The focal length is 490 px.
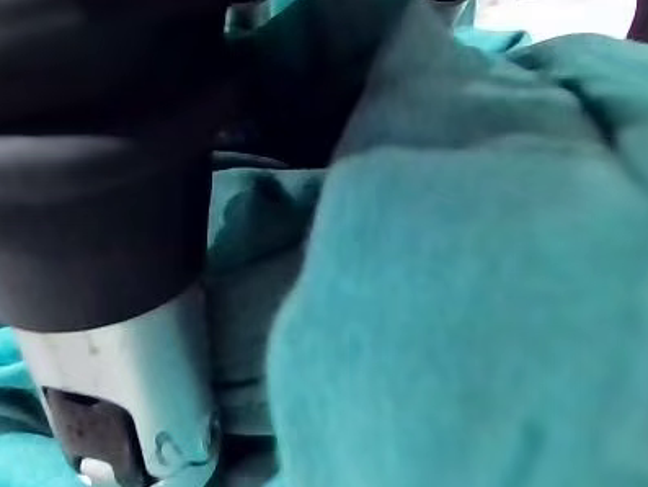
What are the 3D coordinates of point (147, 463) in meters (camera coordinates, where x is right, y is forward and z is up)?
(-0.025, 0.069, -0.031)

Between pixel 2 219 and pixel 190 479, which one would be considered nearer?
pixel 2 219

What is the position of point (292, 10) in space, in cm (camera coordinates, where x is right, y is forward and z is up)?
(-0.5, 8.3, 4.0)

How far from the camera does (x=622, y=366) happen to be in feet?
0.177

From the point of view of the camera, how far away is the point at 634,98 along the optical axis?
0.221 feet

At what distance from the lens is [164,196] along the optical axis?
0.185ft

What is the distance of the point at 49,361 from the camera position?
6.1 cm

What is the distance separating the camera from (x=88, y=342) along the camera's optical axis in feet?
0.195

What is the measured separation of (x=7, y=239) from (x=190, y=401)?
0.104 feet

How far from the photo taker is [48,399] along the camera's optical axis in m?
0.066

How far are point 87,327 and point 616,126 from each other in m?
0.071

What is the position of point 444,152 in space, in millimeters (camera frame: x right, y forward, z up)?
(15, 63, 11)

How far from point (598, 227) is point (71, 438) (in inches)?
2.90

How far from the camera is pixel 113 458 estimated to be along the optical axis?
0.069 m

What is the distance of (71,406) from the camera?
0.065 metres

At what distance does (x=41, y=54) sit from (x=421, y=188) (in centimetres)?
4.4

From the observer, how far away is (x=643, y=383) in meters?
0.053
